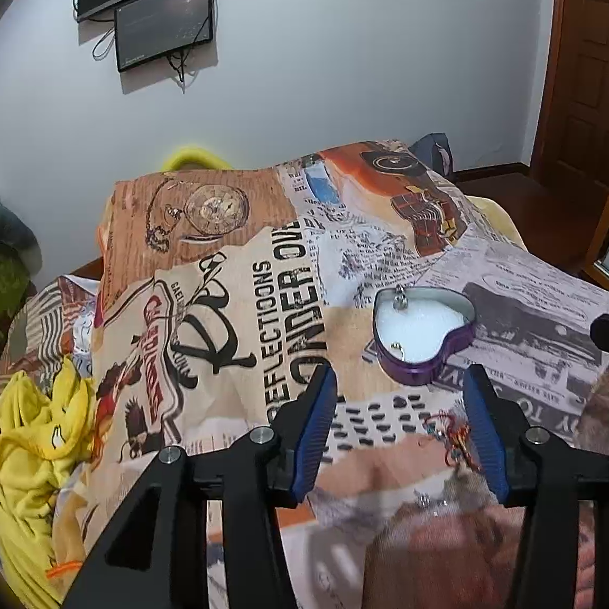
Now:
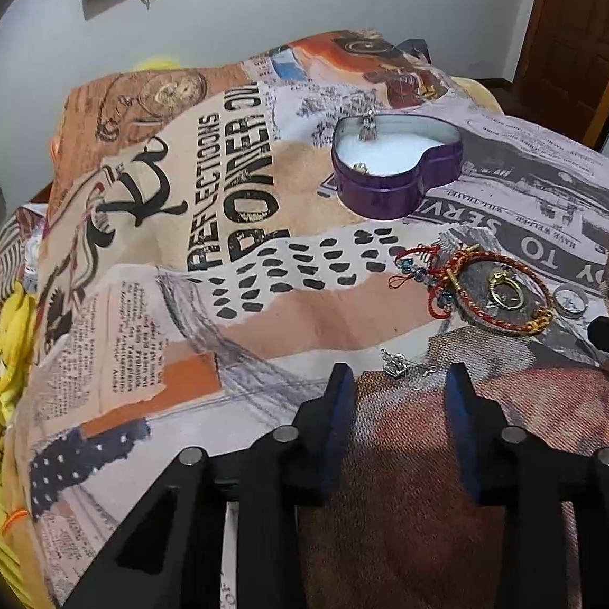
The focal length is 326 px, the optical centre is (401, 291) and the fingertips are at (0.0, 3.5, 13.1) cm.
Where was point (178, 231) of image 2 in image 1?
[253, 386]
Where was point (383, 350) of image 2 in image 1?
[414, 490]
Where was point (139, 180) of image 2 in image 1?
[208, 327]
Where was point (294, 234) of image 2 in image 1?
[348, 400]
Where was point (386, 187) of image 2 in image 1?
[416, 368]
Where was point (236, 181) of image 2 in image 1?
[297, 346]
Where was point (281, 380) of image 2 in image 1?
[352, 512]
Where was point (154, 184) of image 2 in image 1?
[222, 333]
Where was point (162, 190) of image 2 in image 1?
[230, 340]
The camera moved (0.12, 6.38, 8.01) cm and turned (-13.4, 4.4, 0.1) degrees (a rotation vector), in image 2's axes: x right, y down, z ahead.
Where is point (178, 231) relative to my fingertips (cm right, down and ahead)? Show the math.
Match in image 1: (253, 386)
Lens distortion: too large to triangulate
Estimated depth ≈ 18.2 cm
Right of the camera ≈ -15.2 cm
Down from the camera ≈ -4.1 cm
From the fingertips = (right, down, depth) - fingertips = (-15.2, -4.1, 18.2) - (0.0, 3.5, 13.1) = (-15.2, -7.6, 5.1) cm
Between the fingers? no
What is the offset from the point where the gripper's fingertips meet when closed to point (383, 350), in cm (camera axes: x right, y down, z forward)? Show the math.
Match in image 1: (414, 490)
Lens distortion: too large to triangulate
Estimated depth ≈ 14.9 cm
Right of the camera = (x - centre x) × depth / focal length = (383 - 401) × 14.9 / 326 = -0.8 cm
Down from the camera = (y - centre y) × depth / focal length = (350 - 291) × 14.9 / 326 = 2.7 cm
From the fingertips = (right, down, depth) - fingertips = (-0.8, 2.7, 14.9) - (0.0, 3.5, 13.1) = (-0.8, -0.8, 1.8) cm
Between the fingers? no
